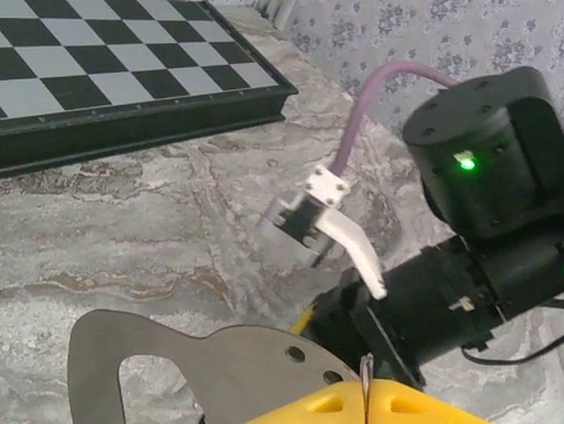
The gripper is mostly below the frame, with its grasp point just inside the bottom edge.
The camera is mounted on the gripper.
What planar nudge makes the fingers point straight at the chessboard located at (58, 81) (inches)? -> 9.8 in to the left and 0.1 in up should do it.
Approach-axis distance from fingertips to the chessboard located at (58, 81), please. Use inches. -> About 13.4 in.
